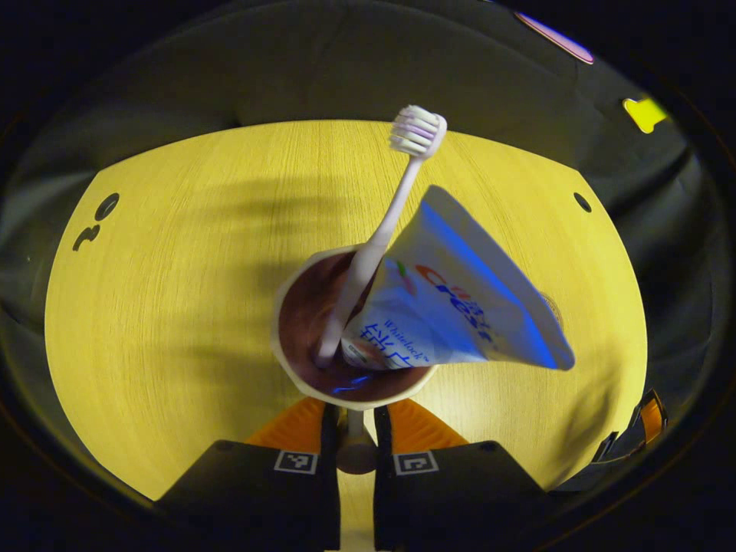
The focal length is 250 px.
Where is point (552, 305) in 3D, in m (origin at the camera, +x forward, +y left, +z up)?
(0.237, -0.226, -0.039)

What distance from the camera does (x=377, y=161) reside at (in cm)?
27.2

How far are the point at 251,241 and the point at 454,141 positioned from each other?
338 mm

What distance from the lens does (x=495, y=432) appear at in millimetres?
172

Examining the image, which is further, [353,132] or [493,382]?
[353,132]

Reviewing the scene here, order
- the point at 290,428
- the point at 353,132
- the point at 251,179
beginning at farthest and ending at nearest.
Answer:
the point at 353,132 → the point at 251,179 → the point at 290,428

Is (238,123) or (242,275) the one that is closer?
(242,275)

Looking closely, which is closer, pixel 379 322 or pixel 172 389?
pixel 379 322

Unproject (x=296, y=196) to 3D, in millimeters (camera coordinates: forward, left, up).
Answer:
(233, 73, 93)

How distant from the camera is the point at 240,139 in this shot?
0.839 ft

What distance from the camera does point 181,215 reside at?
8.00 inches

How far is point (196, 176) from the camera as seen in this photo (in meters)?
0.22

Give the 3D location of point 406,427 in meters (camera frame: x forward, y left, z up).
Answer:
(0.086, -0.017, -0.074)

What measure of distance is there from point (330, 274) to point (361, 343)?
0.04 metres

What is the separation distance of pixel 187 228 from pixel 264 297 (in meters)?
0.13

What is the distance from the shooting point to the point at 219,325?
0.17m

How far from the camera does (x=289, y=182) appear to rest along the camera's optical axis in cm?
23.8

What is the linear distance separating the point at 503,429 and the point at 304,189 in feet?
1.16

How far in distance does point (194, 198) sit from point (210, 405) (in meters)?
0.24

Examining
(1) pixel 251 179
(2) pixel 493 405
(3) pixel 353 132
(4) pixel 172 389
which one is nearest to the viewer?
(4) pixel 172 389

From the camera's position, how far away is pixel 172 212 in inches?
7.96

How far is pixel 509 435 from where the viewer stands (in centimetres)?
17.1

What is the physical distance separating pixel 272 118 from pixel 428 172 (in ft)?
0.78
